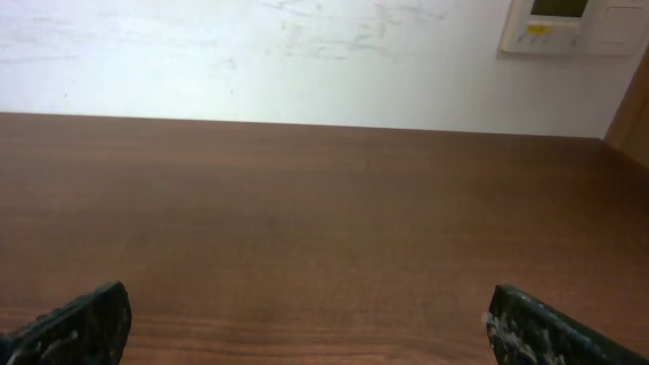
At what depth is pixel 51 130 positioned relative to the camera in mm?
533

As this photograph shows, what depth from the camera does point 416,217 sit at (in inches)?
16.56

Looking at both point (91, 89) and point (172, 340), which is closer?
point (172, 340)

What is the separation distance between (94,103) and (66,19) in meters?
0.125

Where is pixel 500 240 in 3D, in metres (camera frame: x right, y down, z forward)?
(0.184, 0.060, 0.397)

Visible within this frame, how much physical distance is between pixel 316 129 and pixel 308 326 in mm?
375

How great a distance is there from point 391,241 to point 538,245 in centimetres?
15.6

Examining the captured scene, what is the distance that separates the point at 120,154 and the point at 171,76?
6.00 inches

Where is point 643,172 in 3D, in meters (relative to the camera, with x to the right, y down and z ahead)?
(0.474, -0.015, 0.563)

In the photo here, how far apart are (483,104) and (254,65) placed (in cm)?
37.6

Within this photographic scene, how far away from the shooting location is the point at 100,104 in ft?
1.892

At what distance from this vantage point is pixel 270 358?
26.2cm

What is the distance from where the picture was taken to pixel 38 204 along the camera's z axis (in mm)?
383

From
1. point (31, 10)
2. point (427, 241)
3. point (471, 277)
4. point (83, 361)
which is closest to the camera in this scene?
point (83, 361)

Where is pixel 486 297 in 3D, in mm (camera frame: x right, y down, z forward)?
(140, 99, 328)

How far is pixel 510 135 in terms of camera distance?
25.43 inches

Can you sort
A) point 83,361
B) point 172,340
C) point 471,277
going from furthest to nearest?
1. point 471,277
2. point 172,340
3. point 83,361

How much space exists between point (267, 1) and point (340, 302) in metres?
0.424

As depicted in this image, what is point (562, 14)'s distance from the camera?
0.531m

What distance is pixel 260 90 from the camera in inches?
22.98

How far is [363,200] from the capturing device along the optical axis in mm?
441

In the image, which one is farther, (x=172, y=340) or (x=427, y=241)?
(x=427, y=241)

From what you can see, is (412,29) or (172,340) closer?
(172,340)
